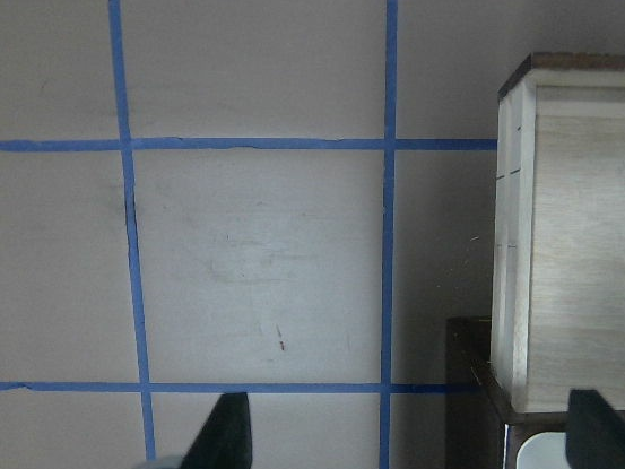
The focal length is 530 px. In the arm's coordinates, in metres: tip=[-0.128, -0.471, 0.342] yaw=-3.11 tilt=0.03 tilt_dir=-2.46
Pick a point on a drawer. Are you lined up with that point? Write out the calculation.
Drawer: pixel (616, 248)
Where the gripper would land: (383, 239)
Gap right in the image ≈ 0.164 m
Gap up in the image ≈ 0.007 m
Image right, in the arm's axes = (cos(yaw), sin(yaw)) = (cos(-3.11), sin(-3.11)) = (-1.000, -0.032)
Image up, in the arm's axes = (-sin(yaw), cos(yaw)) = (0.032, -1.000)
Move = gap right * image right + gap up * image up = 0.164 * (-1.000, -0.032) + 0.007 * (0.032, -1.000) = (-0.164, -0.012) m
Goal = tip + move = (-0.128, -0.471) + (-0.164, -0.012) = (-0.292, -0.483) m
Distance to move = sqrt((-0.164)^2 + (-0.012)^2) = 0.164 m
Lined up (within 0.02 m)? 0.164 >= 0.02, so no
